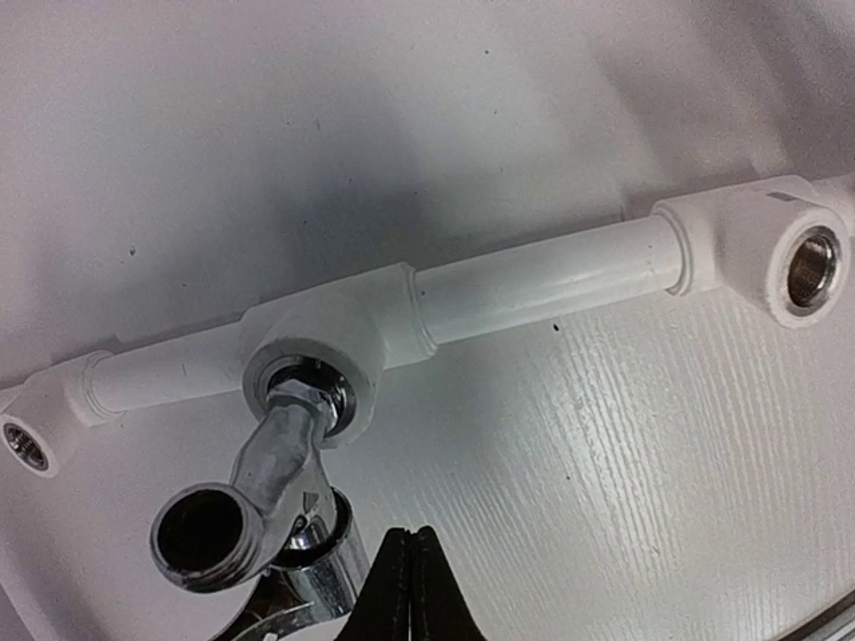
If this photo were flipped horizontally, which side would the faucet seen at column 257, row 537 be on, left or right?
right

Which edge of the photo, right or left, is the faucet nearer to?
left

